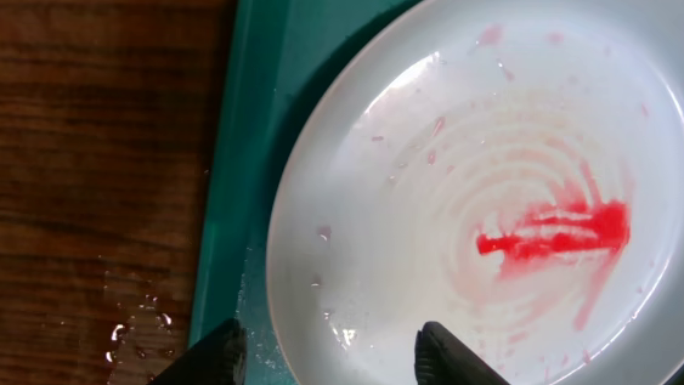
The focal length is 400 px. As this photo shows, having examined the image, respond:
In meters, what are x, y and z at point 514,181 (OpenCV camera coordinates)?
(0.064, -0.004, 0.148)

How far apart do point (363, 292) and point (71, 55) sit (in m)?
0.123

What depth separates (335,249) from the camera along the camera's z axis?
142 mm

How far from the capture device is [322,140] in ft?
0.416

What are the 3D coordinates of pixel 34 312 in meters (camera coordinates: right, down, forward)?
(-0.106, 0.042, 0.132)

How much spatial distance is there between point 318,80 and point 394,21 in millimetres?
29

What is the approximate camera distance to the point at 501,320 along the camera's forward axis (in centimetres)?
16.3

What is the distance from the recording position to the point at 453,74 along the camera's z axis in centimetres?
13.2

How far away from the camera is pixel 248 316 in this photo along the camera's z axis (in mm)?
145

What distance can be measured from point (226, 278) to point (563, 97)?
13.6cm

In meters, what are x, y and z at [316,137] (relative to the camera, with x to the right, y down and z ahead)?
(-0.008, -0.017, 0.125)

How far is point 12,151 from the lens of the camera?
0.118 m

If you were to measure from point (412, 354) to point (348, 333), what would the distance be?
3.0 centimetres

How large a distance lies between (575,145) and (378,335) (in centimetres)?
10.4

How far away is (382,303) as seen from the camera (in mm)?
151

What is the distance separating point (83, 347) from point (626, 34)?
0.714 feet

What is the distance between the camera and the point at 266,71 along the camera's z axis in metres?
0.124

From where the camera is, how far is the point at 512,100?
0.139 metres
